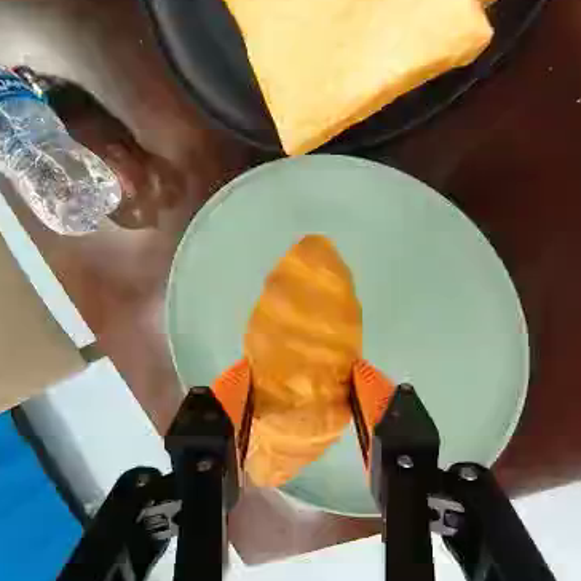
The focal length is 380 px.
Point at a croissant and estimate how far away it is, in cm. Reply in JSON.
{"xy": [302, 332], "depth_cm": 16.8}
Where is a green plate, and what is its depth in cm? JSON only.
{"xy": [446, 283], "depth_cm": 23.0}
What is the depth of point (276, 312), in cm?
17.1
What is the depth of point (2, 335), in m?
0.55
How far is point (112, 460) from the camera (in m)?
1.65
